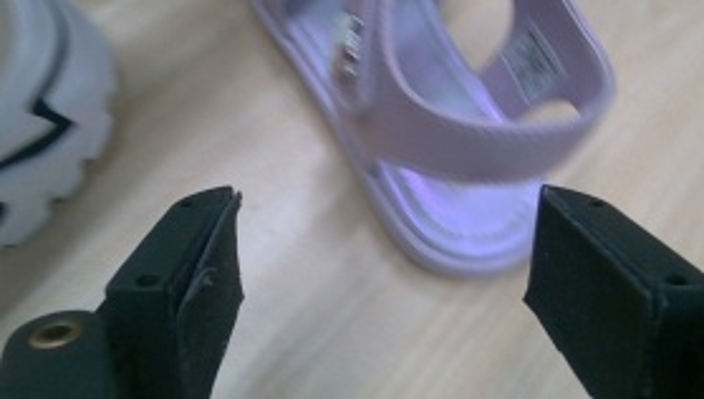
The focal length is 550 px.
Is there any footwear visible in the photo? Yes, there is.
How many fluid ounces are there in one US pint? 16 fluid ounces
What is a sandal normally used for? A sandal is normally worn on the foot to protect it while keeping it cool.
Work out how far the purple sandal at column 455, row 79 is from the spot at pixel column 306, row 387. 11.5 centimetres
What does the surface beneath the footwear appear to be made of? Light-coloured wood
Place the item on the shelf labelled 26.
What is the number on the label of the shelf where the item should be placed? 26
